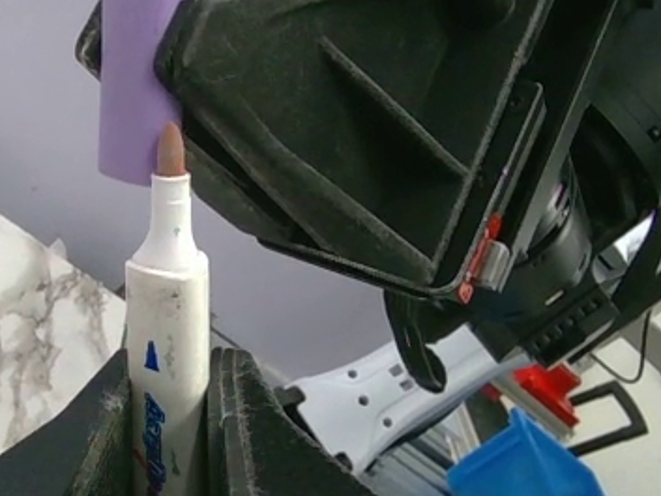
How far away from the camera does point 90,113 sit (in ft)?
2.167

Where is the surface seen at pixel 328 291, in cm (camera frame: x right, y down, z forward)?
(-0.5, 4.1, 78.3)

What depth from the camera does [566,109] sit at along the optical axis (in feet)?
0.616

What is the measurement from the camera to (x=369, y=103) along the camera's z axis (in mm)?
151

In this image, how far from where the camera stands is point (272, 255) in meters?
0.754

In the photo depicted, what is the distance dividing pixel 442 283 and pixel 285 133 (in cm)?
5.2

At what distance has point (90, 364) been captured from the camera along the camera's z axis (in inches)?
23.49

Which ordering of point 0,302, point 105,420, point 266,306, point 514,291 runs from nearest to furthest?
point 105,420
point 514,291
point 0,302
point 266,306

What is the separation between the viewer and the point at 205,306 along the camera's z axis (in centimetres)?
11.8

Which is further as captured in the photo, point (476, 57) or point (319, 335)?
point (319, 335)

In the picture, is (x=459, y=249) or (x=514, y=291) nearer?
(x=459, y=249)

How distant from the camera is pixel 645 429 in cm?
183.0

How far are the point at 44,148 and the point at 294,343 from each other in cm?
31.0

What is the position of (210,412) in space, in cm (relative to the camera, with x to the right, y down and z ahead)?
(-1.7, 2.3, 11.3)

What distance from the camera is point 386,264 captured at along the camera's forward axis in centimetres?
16.1

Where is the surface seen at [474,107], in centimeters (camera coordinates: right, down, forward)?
(2.9, -2.9, 17.4)

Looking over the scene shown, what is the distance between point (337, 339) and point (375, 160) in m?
0.662

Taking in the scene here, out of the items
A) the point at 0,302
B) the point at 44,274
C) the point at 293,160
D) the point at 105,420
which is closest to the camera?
the point at 105,420

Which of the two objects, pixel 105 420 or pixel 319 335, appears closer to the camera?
pixel 105 420

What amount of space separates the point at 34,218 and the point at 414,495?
0.484m

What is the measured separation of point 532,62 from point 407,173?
0.052m

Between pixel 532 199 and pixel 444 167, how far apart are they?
27mm

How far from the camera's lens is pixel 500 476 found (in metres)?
0.879
